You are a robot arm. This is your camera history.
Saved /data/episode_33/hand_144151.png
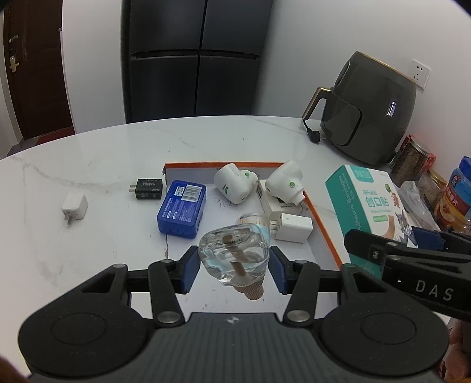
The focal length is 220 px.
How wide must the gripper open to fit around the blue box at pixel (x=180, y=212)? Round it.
6 cm
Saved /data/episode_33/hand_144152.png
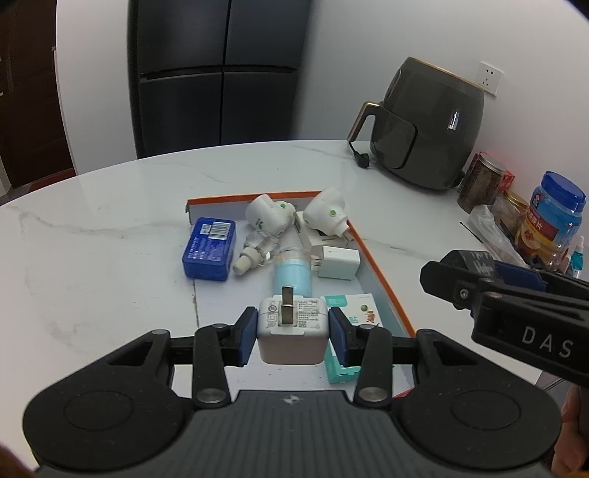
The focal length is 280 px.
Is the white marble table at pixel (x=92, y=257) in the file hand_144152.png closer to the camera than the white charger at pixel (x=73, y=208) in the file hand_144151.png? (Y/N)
N
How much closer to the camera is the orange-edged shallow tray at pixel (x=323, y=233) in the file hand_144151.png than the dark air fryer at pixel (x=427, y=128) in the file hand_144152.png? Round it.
20 cm
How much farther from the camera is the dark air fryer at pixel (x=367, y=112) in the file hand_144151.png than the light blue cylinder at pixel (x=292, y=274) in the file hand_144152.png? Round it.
14 cm
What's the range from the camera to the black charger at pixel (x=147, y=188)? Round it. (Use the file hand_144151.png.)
35 cm
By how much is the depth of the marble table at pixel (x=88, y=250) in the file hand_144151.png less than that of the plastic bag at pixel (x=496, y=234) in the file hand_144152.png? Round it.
20 cm
